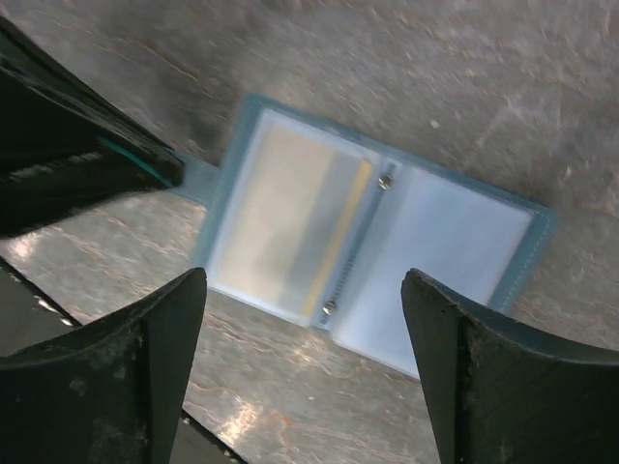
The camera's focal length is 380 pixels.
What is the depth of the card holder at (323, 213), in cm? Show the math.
Real span ≈ 16.3 cm
Edges: (217, 187), (510, 304)
Span in pixels = sqrt((510 - 217)^2 + (304 - 187)^2) = 315 px
Distance = focal length * real span / span in pixels = 380 * 16.3 / 315 = 19.7 cm
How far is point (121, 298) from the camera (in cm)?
22.4
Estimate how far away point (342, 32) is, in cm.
17.9
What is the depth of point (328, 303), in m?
0.205
